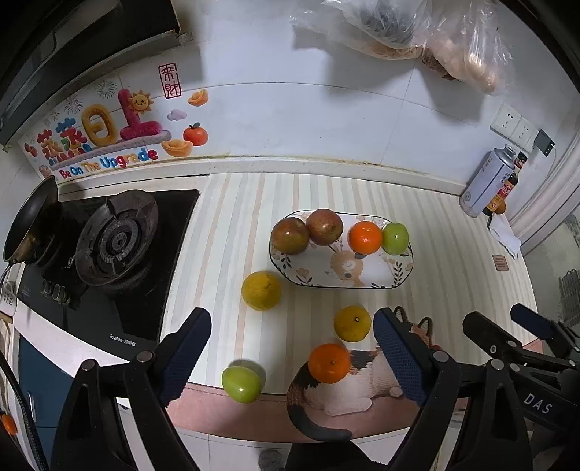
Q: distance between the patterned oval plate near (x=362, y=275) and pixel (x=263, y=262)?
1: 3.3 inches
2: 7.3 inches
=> 2
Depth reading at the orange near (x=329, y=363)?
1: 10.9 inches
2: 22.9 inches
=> 1
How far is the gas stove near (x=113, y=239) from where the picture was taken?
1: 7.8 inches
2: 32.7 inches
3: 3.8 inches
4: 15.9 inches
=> 4
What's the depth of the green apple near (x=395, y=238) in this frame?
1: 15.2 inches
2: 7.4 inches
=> 1
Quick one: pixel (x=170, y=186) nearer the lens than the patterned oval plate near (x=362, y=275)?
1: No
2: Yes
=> 1
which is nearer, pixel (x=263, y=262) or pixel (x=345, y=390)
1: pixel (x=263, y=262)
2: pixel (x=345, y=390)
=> 2
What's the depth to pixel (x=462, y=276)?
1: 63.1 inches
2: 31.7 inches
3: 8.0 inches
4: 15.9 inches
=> 4
